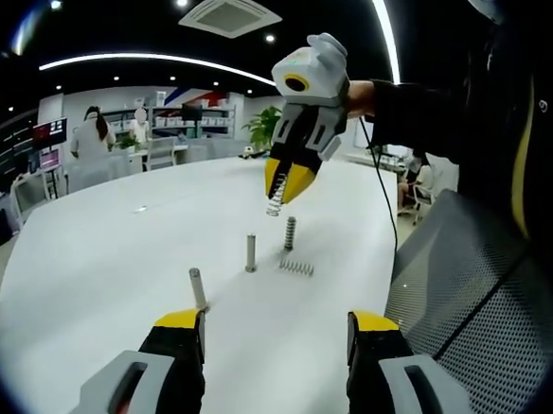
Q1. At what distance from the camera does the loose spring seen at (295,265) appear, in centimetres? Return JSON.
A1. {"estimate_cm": 29.5}

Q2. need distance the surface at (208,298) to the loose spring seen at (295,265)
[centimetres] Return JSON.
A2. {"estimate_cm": 13.9}

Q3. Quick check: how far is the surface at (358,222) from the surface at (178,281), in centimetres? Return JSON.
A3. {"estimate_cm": 41.6}

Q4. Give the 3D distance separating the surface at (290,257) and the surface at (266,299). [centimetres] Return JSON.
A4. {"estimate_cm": 10.1}

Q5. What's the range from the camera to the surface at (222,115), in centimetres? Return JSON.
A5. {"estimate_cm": 583.5}

